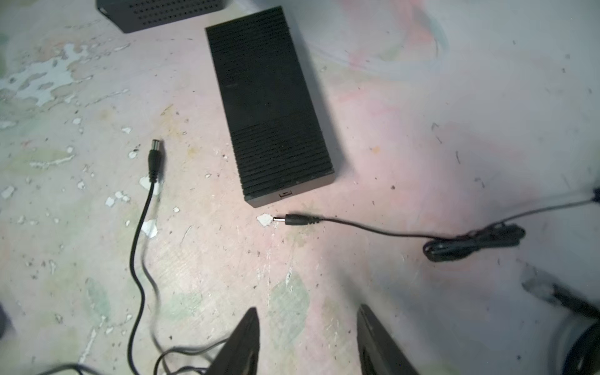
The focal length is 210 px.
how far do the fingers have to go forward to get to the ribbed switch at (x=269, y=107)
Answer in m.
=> Something like 0.110 m.
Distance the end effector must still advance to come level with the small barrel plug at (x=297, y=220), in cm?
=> Approx. 7.7 cm.
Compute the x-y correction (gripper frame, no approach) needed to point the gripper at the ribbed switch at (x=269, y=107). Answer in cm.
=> Go 2.5 cm to the left and 7.1 cm up.
